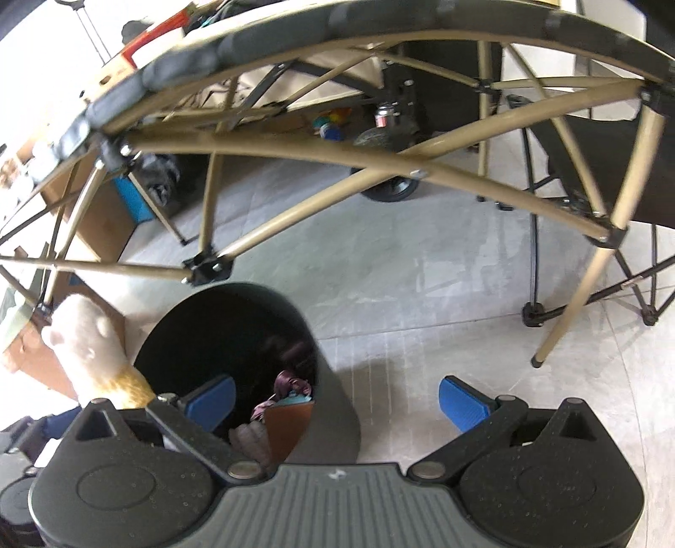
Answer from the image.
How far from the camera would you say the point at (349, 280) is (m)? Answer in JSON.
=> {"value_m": 0.635}
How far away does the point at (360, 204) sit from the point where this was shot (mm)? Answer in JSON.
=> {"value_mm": 757}
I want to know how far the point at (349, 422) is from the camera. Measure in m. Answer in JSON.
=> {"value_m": 0.370}
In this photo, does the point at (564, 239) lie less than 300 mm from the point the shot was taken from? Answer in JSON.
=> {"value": false}
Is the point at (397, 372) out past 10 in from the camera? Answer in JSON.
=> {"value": true}
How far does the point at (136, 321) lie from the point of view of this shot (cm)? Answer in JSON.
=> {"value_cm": 72.1}
